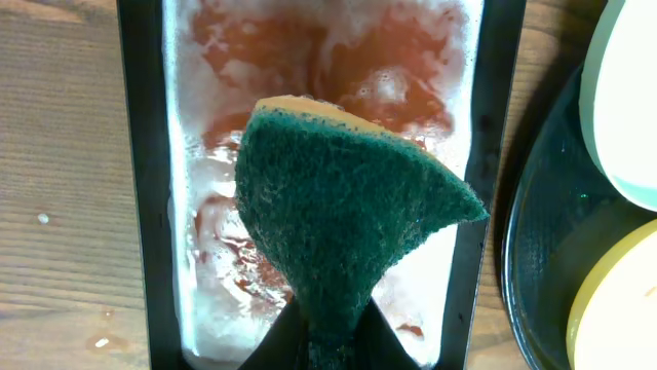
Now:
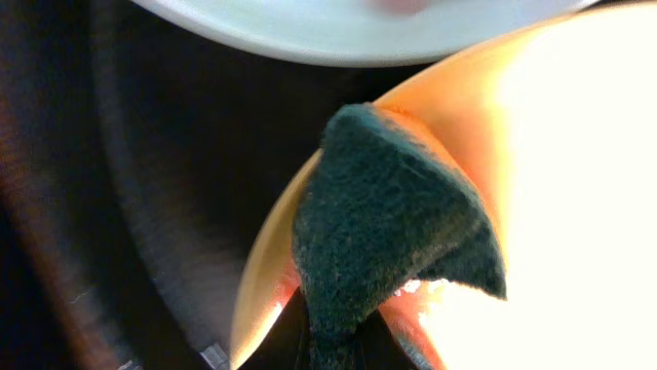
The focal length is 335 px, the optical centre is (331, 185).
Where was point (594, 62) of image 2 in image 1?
out of view
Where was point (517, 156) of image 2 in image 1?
out of view
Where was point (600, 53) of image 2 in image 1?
out of view
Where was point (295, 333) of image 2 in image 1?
on the gripper
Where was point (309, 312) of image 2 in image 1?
on the gripper
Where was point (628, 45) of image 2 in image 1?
out of view
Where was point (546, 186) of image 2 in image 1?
out of view
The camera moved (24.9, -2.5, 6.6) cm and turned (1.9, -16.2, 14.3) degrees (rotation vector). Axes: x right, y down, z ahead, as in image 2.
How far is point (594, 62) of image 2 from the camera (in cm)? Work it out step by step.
Same point in image 1: out of view, so can't triangulate
Depth by eye ≈ 8.1 cm
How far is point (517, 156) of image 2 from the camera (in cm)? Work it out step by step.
Same point in image 1: out of view, so can't triangulate
Depth by eye ≈ 9.1 cm
